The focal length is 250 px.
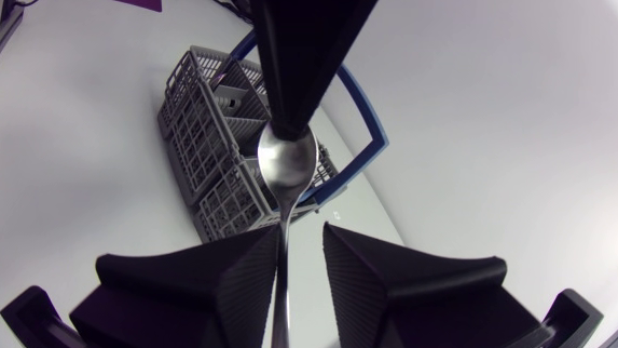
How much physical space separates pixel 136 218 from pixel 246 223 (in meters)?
0.125

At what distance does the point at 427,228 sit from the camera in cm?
64.0

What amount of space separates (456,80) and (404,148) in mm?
259

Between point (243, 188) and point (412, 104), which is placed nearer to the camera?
point (243, 188)

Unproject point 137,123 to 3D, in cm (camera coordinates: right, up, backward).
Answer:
(-22.5, 6.4, -26.0)

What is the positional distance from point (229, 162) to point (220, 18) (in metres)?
0.723

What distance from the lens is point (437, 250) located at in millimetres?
620

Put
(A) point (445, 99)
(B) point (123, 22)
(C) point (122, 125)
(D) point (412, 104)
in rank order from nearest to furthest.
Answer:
(C) point (122, 125) → (B) point (123, 22) → (A) point (445, 99) → (D) point (412, 104)

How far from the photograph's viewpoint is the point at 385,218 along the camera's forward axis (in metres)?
0.663

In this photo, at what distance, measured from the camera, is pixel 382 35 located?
2.256 ft

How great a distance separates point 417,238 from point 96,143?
758mm

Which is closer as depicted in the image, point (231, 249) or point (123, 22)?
point (231, 249)

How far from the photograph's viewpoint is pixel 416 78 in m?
0.639

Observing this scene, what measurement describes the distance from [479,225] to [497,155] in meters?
0.198

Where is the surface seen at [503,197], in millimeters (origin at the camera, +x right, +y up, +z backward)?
(527, -69, -511)

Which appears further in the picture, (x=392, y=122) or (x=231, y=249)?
(x=392, y=122)

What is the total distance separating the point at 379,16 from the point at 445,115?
40.6cm

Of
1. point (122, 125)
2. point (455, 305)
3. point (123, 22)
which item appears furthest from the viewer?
point (123, 22)

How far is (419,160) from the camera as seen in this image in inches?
25.70

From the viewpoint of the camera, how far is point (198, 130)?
0.745ft

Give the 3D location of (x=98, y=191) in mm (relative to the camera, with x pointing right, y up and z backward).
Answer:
(-214, -21, -182)

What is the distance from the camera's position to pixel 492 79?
50.7cm

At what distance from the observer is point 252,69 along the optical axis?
335 millimetres
